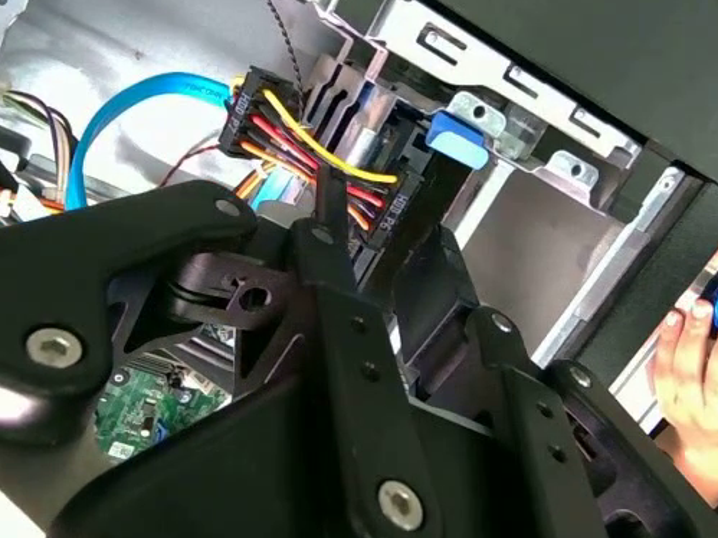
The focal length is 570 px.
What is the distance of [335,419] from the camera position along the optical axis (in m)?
0.072

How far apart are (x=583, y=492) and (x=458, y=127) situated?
0.333ft

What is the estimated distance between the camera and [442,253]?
0.144 metres

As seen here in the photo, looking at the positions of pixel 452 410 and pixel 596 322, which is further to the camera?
pixel 596 322

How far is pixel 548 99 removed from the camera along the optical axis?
0.471 ft

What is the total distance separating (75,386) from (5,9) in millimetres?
202

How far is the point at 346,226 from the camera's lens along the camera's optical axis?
0.401ft

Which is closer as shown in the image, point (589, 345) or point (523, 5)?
point (523, 5)

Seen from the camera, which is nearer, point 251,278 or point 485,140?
point 251,278

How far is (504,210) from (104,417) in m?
0.256

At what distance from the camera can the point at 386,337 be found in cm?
9.2

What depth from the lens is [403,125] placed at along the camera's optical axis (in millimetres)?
165

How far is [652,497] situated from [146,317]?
94 millimetres

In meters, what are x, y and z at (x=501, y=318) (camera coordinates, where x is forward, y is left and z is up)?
(0.127, -0.031, -0.011)

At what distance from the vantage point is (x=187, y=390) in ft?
1.102

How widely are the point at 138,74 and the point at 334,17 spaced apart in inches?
7.15

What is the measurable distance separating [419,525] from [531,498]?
0.068ft

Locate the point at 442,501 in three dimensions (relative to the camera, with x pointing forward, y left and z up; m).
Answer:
(0.077, -0.011, -0.031)

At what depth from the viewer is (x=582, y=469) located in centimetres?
8.6

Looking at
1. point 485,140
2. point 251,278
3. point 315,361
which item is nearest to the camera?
point 315,361

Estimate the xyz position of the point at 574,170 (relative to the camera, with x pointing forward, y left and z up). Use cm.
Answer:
(16.6, -6.2, 2.8)

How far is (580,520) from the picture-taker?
0.249 ft

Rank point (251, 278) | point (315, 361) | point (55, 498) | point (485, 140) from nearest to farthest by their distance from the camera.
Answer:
point (55, 498), point (315, 361), point (251, 278), point (485, 140)
